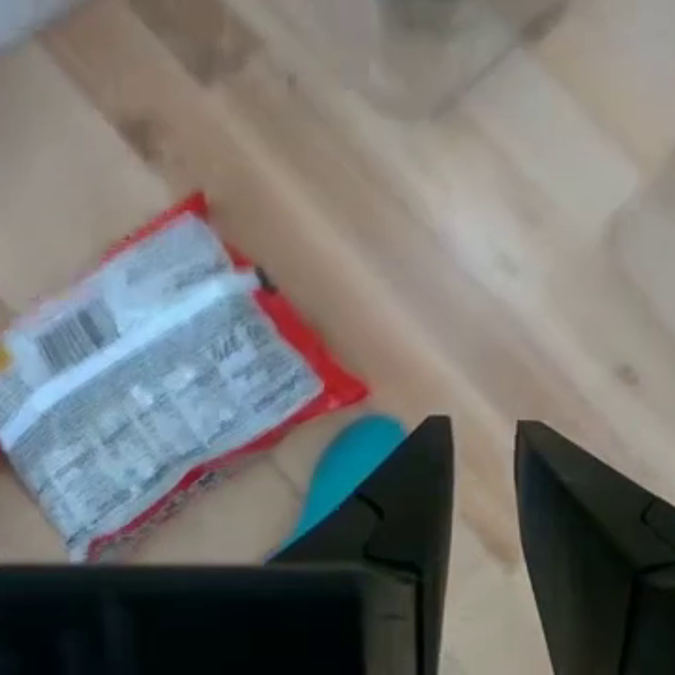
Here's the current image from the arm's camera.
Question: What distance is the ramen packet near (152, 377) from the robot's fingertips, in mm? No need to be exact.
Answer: Approximately 166 mm

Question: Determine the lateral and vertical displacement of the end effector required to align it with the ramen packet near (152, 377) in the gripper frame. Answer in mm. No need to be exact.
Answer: 115 mm to the left, then 38 mm down

